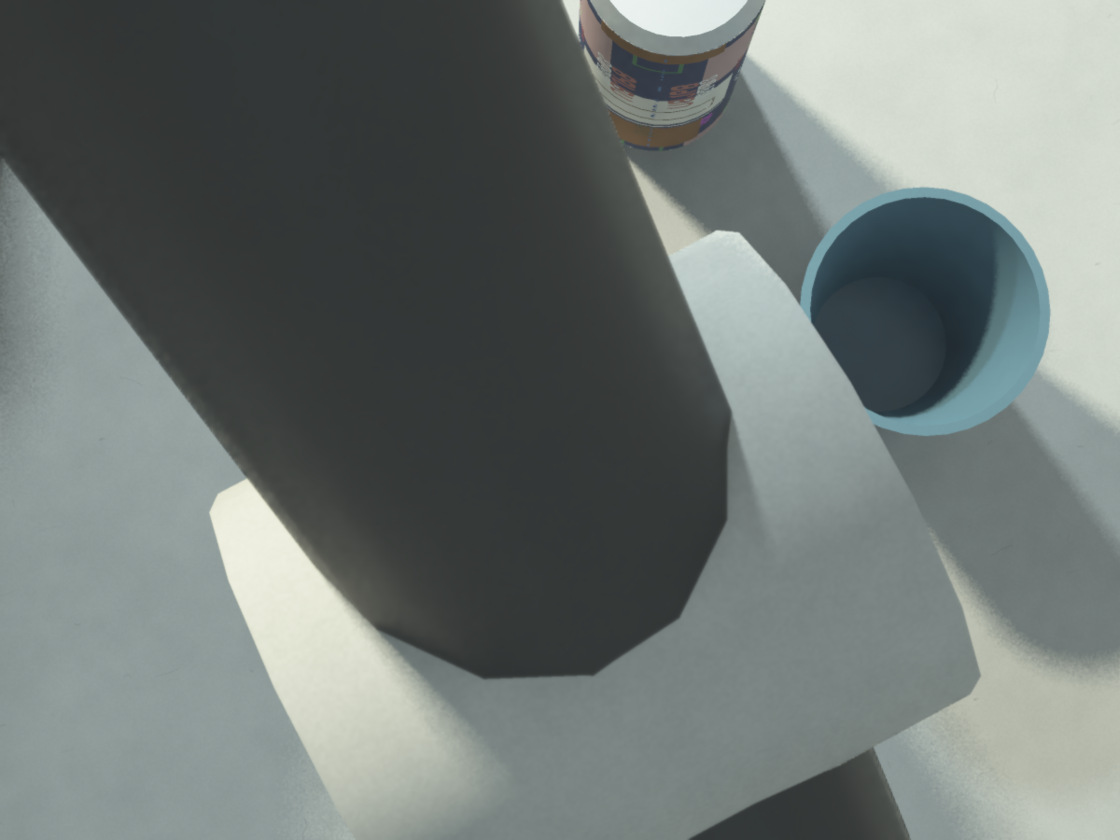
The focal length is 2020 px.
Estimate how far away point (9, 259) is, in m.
0.679
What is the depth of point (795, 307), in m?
0.264
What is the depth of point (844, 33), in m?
0.685
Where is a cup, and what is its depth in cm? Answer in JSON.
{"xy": [929, 308], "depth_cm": 67.4}
